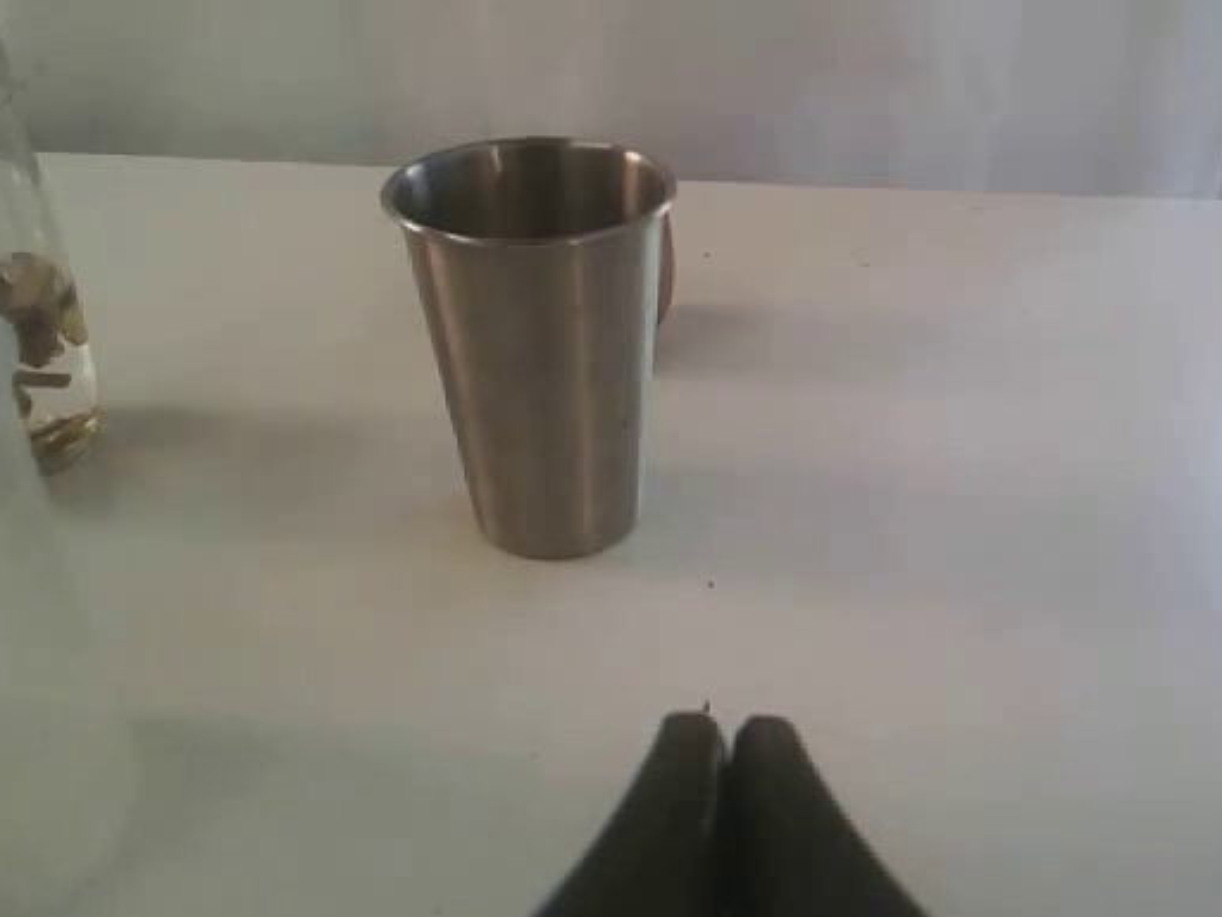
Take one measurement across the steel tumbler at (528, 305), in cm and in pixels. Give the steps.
Real size ≈ 14.0 cm
Endpoints: (528, 139), (528, 558)
Apparent size = 558 - 139 = 419 px
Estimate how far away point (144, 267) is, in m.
0.616
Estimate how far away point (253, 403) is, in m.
0.498
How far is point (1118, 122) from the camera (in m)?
0.721
